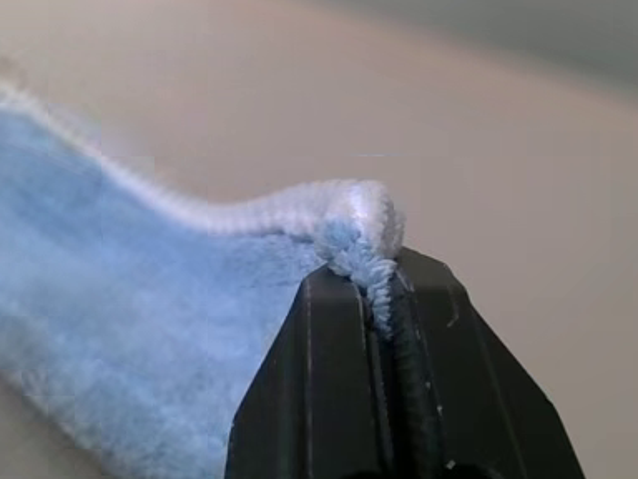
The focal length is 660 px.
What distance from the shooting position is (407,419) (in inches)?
2.62

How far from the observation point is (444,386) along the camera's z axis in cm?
6.5

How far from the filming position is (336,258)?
0.087 metres

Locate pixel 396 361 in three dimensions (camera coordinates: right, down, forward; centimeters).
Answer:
(0.9, 1.4, 7.3)

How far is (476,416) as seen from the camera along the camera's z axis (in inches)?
2.48

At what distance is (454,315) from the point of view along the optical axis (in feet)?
0.242

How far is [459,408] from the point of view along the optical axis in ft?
0.208

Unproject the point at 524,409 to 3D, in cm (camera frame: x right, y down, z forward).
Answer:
(2.0, 1.7, 6.5)

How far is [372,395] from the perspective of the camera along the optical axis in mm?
65

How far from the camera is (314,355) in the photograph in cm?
6.8

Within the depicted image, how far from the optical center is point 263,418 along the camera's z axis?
65 millimetres

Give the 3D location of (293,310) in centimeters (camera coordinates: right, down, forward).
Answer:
(-0.3, 0.8, 7.7)
